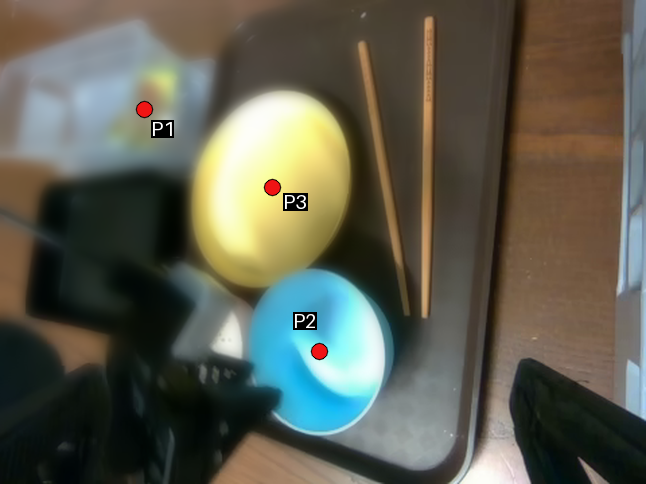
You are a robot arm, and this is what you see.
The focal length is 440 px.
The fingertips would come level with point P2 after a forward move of 0.213 meters.
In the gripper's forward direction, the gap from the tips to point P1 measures 0.368 meters.
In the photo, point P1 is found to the left of the gripper.
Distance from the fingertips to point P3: 0.334 meters.
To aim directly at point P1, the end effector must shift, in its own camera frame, up.
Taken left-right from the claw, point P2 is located 0.013 meters to the right.
